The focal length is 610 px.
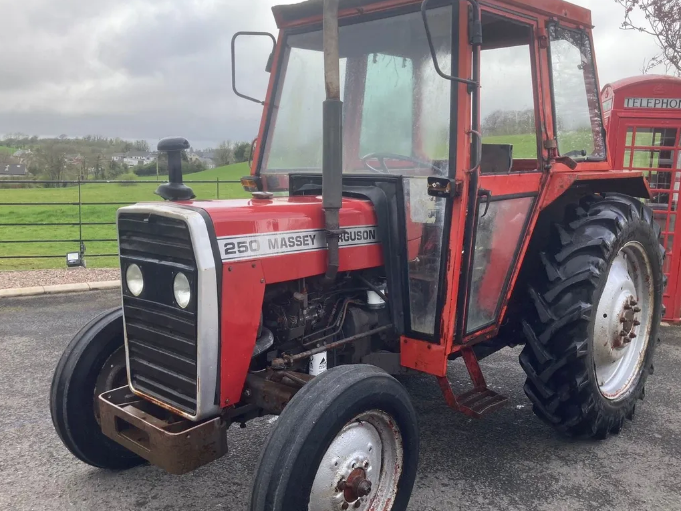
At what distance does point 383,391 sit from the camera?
234 cm

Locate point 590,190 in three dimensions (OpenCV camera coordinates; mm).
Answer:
(1551, -400, 3772)

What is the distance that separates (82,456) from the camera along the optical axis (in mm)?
2948

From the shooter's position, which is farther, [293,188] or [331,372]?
[293,188]

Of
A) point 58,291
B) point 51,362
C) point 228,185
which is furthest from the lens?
point 228,185

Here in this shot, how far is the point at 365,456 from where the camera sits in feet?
7.85

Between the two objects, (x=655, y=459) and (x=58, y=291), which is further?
(x=58, y=291)

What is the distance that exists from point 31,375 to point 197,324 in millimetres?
2805

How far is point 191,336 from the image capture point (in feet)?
7.82

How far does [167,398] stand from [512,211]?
1929 mm

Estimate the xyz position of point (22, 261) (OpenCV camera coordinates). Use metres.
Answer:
(-6.09, 0.12, 11.65)

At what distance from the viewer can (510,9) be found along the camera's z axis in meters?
3.04

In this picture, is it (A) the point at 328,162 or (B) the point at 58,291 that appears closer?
(A) the point at 328,162

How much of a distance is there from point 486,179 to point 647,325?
1916 millimetres

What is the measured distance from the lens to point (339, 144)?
240cm

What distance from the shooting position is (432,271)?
2.92 meters

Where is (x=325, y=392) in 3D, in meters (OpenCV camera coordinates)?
(-0.05, 0.50, 2.19)

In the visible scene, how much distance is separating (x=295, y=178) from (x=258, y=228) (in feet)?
2.83

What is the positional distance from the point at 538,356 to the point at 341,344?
1.10 metres

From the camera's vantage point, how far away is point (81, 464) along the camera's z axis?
10.4 feet

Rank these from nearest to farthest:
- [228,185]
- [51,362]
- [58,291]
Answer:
[51,362]
[58,291]
[228,185]

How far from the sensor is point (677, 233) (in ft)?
19.2

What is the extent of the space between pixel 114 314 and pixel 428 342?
1588mm
